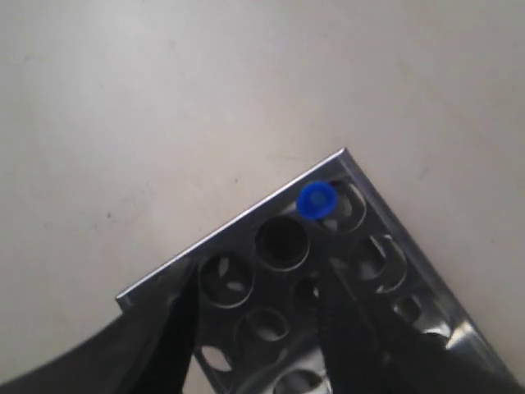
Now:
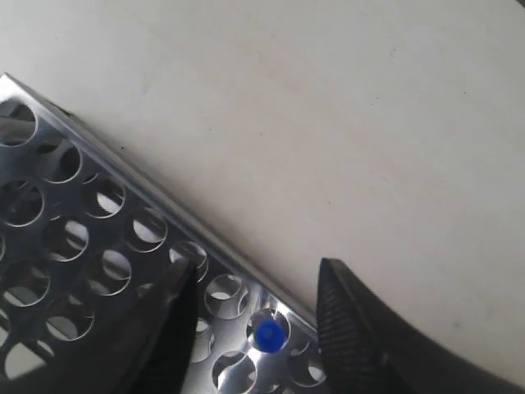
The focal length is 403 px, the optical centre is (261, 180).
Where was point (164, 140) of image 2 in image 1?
[430, 238]
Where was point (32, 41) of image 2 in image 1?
[315, 96]
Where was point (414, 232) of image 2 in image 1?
out of view
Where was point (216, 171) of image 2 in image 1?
[487, 295]
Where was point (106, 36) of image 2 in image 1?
[393, 105]
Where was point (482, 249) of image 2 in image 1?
out of view
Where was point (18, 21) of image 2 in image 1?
[306, 72]
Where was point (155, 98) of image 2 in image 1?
[431, 187]
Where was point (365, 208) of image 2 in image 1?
out of view
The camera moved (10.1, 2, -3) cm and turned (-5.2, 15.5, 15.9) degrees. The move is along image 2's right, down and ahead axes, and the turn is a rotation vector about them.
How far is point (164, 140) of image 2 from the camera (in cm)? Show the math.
In image 1: (430, 238)
Lens distortion: small
With the camera's turn undone = (430, 238) rotated by (5.2, -15.5, -15.9) degrees = (317, 168)
Shift in x = 317 - 164 = 153 px
Pixels from centre = 317 - 261 = 56 px
Depth = (focal length * move right - pixels from centre * move ahead) / shift = (403 * 10.1 - 56 * (-3)) / 153 = (4070.3 - (-168)) / 153 = 4238.3 / 153 = 27.7 cm
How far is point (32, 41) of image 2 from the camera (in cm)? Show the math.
In image 1: (315, 96)
Lens distortion: small
With the camera's turn undone = (315, 96) rotated by (5.2, -15.5, -15.9) degrees = (175, 60)
Shift in x = 175 - 32 = 143 px
Pixels from centre = 175 - 261 = -86 px
Depth = (focal length * move right - pixels from centre * move ahead) / shift = (403 * 10.1 - (-86) * (-3)) / 143 = (4070.3 - 258) / 143 = 3812.3 / 143 = 26.7 cm
